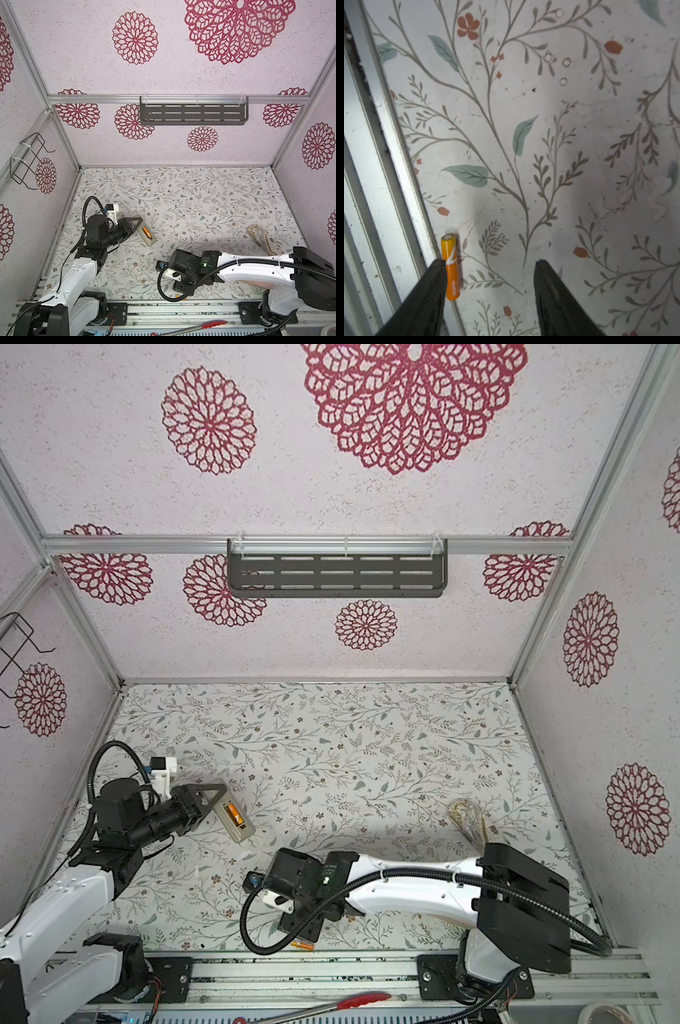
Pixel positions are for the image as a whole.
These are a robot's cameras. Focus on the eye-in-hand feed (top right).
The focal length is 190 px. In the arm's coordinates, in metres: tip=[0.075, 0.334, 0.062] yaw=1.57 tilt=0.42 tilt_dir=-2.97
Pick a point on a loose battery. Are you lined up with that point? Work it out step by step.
Loose battery: pixel (451, 268)
Spot straight below the gripper: (493, 233)
Offset right in the picture ≈ -0.030 m
Offset up in the picture ≈ -0.024 m
Picture right, in the arm's axes = (cos(yaw), sin(yaw)) = (cos(1.57), sin(1.57)) = (0.001, 1.000)
Picture up, in the arm's axes = (-sin(yaw), cos(yaw)) = (-1.000, 0.001)
Move = offset right * picture right + offset up * picture up = -0.030 * (0.001, 1.000) + (-0.024) * (-1.000, 0.001) = (0.024, -0.030) m
New position = tip + move = (0.075, 0.334) + (0.024, -0.030) = (0.099, 0.304) m
Distance to move = sqrt(0.024^2 + (-0.030)^2) = 0.038 m
Lined up (within 0.02 m)? 0.038 >= 0.02, so no
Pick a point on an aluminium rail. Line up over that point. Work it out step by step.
Aluminium rail: pixel (355, 145)
Spot straight below the gripper: (493, 233)
Offset right in the picture ≈ -0.102 m
Offset up in the picture ≈ 0.060 m
Picture right, in the arm's axes = (cos(yaw), sin(yaw)) = (cos(1.57), sin(1.57)) = (0.001, 1.000)
Picture up, in the arm's axes = (-sin(yaw), cos(yaw)) = (-1.000, 0.001)
Move = offset right * picture right + offset up * picture up = -0.102 * (0.001, 1.000) + 0.060 * (-1.000, 0.001) = (-0.060, -0.102) m
New position = tip + move = (0.075, 0.334) + (-0.060, -0.102) = (0.015, 0.232) m
Distance to move = sqrt((-0.060)^2 + (-0.102)^2) = 0.118 m
Already lined up (within 0.02 m)? 0.118 >= 0.02, so no
